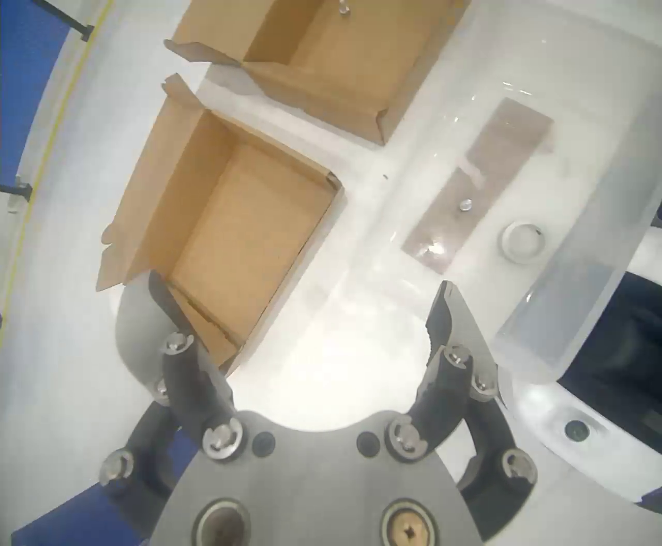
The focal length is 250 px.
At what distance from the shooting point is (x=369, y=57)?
1.071 feet

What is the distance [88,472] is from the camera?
1816 millimetres

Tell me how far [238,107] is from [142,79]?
1865 mm

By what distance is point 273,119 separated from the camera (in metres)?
0.380

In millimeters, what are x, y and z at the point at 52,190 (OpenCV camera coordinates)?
(-2290, -702, 1936)

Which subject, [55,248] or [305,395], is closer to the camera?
[305,395]

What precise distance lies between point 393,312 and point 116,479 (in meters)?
0.299

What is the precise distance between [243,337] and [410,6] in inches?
20.86

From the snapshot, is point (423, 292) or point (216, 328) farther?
point (216, 328)

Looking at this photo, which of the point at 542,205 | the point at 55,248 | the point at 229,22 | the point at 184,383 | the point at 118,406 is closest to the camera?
the point at 184,383

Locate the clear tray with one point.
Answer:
(570, 290)

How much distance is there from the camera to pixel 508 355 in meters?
0.269

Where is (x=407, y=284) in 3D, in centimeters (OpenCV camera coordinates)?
(11.0, 1.5, 31.3)

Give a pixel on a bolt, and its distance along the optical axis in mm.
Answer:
(463, 206), 290 mm

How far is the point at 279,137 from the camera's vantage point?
0.378 m

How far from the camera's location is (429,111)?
30.5 centimetres

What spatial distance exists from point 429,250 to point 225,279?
0.311m

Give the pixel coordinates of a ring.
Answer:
[523, 241]

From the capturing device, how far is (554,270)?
25.8 centimetres

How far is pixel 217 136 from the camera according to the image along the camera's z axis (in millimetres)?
375
